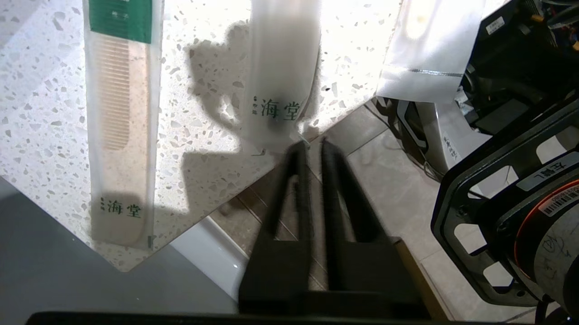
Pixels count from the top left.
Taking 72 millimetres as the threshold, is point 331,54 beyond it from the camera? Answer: Yes.
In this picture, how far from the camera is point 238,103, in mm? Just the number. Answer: 158
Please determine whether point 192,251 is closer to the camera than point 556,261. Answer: No.
